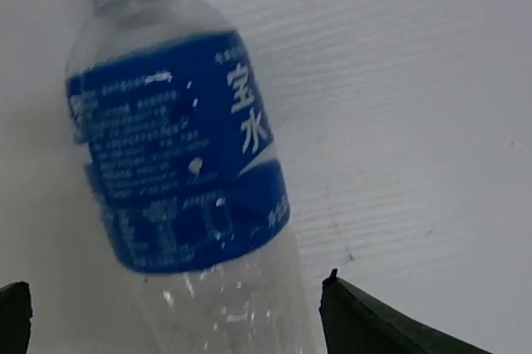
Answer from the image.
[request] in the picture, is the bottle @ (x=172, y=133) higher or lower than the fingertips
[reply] higher
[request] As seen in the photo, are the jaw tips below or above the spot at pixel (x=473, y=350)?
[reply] above
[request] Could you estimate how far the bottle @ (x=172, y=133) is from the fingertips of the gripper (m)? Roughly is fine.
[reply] 0.05 meters
